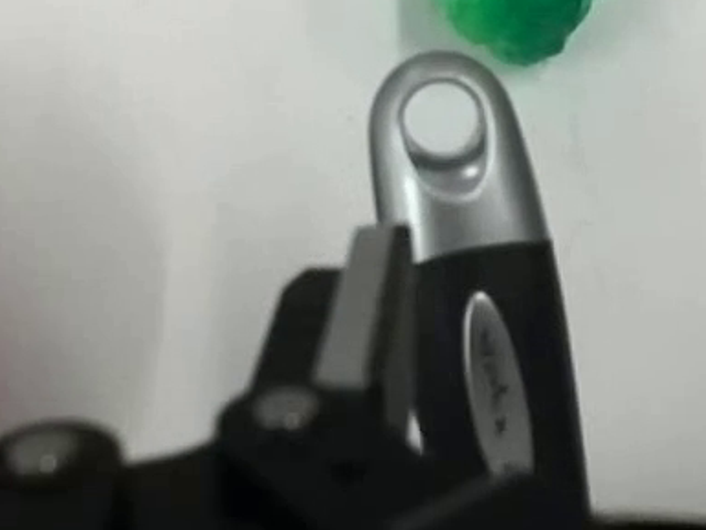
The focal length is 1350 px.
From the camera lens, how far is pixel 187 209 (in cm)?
40.5

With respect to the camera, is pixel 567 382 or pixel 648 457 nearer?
pixel 567 382

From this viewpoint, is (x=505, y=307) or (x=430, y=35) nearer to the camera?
(x=505, y=307)

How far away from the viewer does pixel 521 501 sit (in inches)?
3.88

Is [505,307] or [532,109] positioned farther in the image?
[532,109]

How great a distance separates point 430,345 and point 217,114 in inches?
7.61

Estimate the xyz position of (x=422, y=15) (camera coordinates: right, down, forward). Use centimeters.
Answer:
(2.1, -7.5, 40.1)

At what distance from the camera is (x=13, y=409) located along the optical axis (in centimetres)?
40.4

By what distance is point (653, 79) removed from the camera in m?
0.385

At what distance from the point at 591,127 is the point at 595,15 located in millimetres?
35

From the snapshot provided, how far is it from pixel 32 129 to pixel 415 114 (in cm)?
21.5

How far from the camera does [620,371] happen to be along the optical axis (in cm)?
37.3

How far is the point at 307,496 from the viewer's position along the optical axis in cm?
10.8

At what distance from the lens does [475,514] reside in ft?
0.319

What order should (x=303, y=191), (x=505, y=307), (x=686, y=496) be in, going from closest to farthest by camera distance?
(x=505, y=307) → (x=686, y=496) → (x=303, y=191)

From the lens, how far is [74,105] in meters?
0.417

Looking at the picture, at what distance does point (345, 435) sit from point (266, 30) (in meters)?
0.308

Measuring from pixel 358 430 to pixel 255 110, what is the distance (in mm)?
297

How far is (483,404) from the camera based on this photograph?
23.1 cm

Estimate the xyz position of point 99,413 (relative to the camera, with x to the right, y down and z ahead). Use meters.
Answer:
(-0.070, 0.041, 0.399)

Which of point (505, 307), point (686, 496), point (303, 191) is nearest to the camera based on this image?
point (505, 307)

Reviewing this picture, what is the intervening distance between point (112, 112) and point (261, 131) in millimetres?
46

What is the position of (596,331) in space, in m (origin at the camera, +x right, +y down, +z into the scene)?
(0.068, 0.019, 0.376)
